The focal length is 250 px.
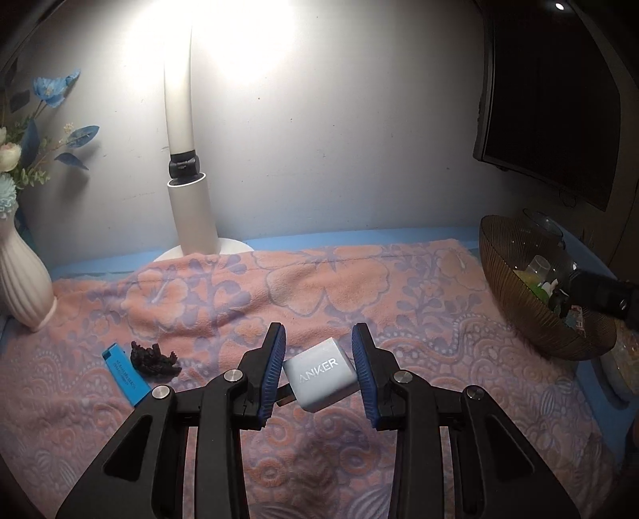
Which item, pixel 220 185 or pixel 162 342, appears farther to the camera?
pixel 220 185

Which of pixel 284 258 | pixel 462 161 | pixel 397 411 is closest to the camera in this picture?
pixel 397 411

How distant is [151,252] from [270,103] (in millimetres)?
285

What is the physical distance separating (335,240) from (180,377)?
279mm

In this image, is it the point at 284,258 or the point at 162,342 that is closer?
the point at 162,342

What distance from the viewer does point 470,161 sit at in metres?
0.35

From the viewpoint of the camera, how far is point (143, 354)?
16.1 cm

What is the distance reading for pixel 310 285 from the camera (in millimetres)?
262

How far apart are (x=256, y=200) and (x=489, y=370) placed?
34.7 centimetres

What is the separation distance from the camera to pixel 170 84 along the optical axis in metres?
0.16

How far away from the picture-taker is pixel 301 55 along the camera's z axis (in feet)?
0.73

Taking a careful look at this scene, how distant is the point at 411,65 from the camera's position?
244 mm

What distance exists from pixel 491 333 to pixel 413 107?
31.8cm

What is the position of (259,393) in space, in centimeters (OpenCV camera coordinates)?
(-1.9, 4.2, 7.2)

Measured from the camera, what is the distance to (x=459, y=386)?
0.540 ft

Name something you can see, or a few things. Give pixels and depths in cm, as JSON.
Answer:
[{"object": "blue lighter", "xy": [123, 371], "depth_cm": 14.9}, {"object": "white Anker charger", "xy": [319, 373], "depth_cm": 10.2}, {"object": "dark little figurine", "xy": [153, 357], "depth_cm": 16.6}, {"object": "flowered towel", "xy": [359, 279], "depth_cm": 27.1}]

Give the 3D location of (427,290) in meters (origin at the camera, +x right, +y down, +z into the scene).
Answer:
(0.127, 0.028, 0.263)

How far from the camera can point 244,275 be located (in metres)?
0.25
